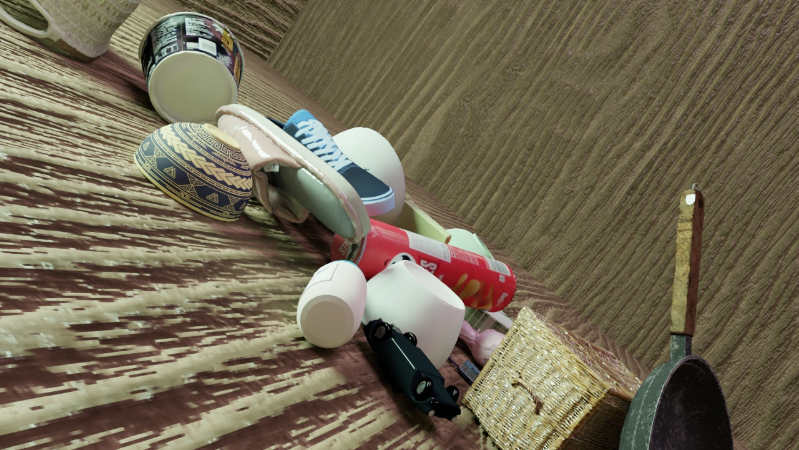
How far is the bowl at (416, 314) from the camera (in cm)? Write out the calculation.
Edge pixels: (366, 281), (458, 337)
Actual size parallel to the image plane: about 10.9 cm
Apparent size = sqrt((458 - 366)^2 + (337 - 281)^2) = 108 px
Focal length: about 570 px
Depth = focal length * actual size / apparent size = 570 * 10.9 / 108 = 57.5 cm
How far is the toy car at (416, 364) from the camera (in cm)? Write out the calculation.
Edge pixels: (371, 321), (451, 419)
Actual size parallel to the image plane: about 10.5 cm
Apparent size = sqrt((451 - 371)^2 + (419 - 321)^2) = 127 px
Depth = focal length * actual size / apparent size = 570 * 10.5 / 127 = 47.1 cm
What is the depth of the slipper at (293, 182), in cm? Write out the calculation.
Edge pixels: (215, 113), (368, 232)
Actual size parallel to the image plane: about 21.3 cm
Apparent size = sqrt((368 - 215)^2 + (232 - 113)^2) = 194 px
Depth = focal length * actual size / apparent size = 570 * 21.3 / 194 = 62.6 cm
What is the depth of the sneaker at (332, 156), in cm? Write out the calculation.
Edge pixels: (290, 115), (390, 211)
Actual size parallel to the image plane: about 17.0 cm
Apparent size = sqrt((390 - 290)^2 + (211 - 115)^2) = 139 px
Depth = focal length * actual size / apparent size = 570 * 17.0 / 139 = 69.7 cm
